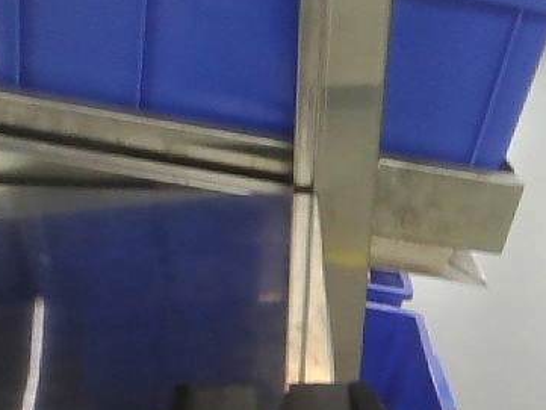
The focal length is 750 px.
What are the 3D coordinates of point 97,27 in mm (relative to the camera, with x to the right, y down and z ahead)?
(-139, -140, 603)

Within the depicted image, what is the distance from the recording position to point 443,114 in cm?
64.0

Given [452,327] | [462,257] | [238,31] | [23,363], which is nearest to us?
[23,363]

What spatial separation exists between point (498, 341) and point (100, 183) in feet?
5.283

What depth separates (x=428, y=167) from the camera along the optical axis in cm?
64.2

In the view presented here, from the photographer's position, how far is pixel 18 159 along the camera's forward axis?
1.946 ft

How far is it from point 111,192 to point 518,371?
1533mm

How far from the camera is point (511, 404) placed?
1736 millimetres

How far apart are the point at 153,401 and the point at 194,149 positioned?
0.295m

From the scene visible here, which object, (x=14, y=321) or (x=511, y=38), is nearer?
(x=14, y=321)

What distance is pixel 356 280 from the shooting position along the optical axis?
2.010 ft

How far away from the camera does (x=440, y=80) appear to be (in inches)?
24.68

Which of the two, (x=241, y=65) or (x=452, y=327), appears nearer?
(x=241, y=65)

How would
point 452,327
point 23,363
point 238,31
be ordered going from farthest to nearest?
point 452,327 > point 238,31 > point 23,363

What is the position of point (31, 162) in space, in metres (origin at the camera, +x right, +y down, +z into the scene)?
(-0.191, -0.033, 0.594)

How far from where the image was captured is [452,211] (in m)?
0.654

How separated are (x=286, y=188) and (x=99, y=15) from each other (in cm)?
20.1

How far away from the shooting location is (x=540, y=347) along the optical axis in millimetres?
1959

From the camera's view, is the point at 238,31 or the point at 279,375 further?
the point at 238,31

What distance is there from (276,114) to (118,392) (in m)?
0.326

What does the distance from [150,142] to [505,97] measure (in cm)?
29.8

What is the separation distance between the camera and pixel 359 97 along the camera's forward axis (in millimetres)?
537

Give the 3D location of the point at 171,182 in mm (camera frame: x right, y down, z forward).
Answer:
(-81, -18, 597)
